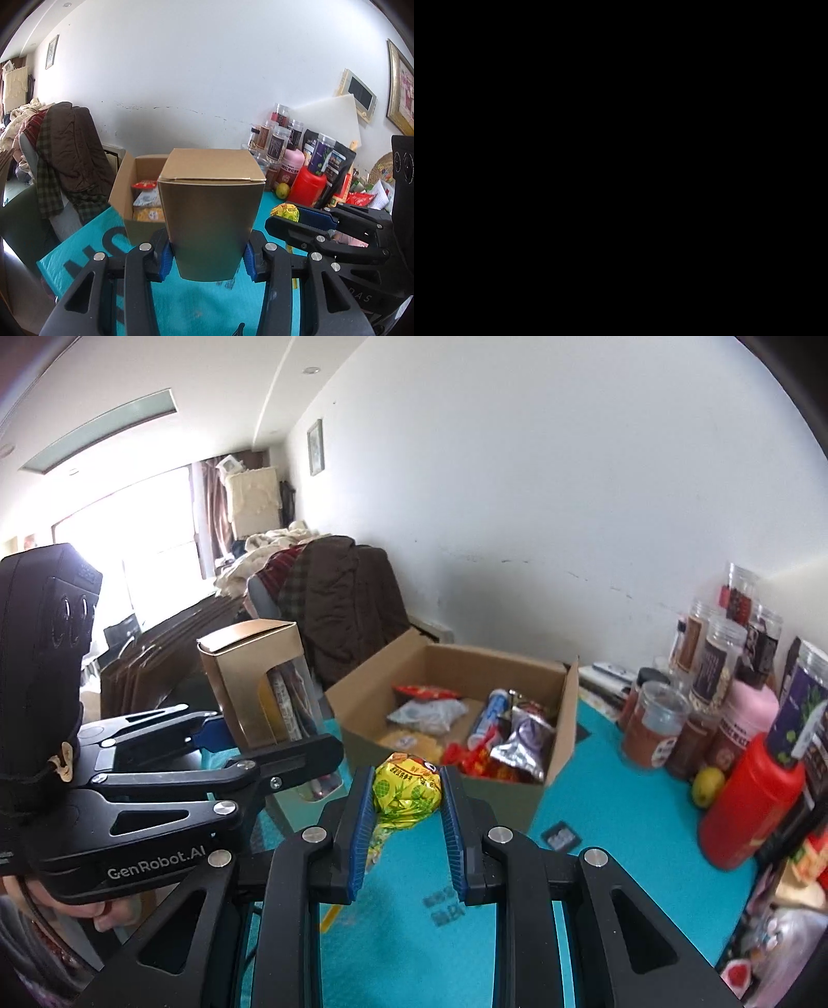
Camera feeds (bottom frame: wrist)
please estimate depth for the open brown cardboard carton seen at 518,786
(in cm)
26.7 cm
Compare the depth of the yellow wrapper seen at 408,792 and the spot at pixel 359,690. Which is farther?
The spot at pixel 359,690
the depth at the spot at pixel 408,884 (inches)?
10.6 in
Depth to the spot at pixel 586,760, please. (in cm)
39.1 cm
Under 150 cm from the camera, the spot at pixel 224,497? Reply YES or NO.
NO
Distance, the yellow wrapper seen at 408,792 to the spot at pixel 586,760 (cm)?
38.8 cm
